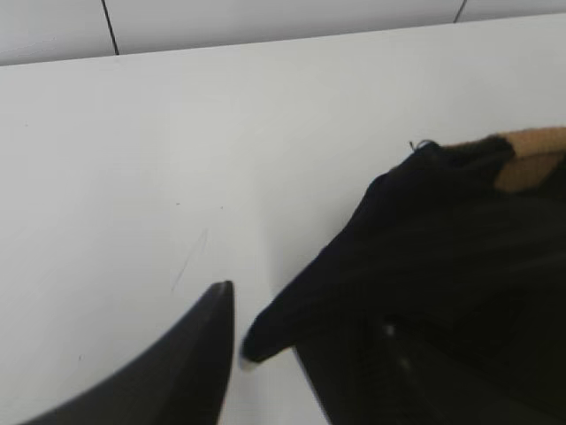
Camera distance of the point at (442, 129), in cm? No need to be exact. The estimated depth of the point at (442, 129) from the camera is 42 centimetres.
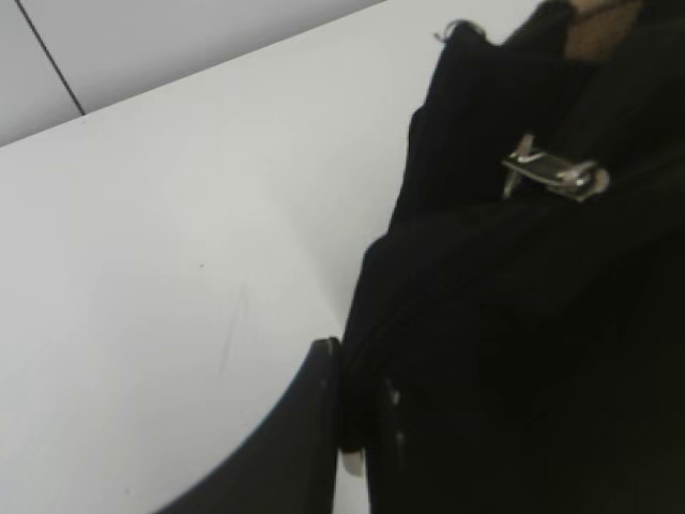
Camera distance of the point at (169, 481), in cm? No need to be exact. The estimated depth of the point at (169, 481) from the camera is 32 centimetres.
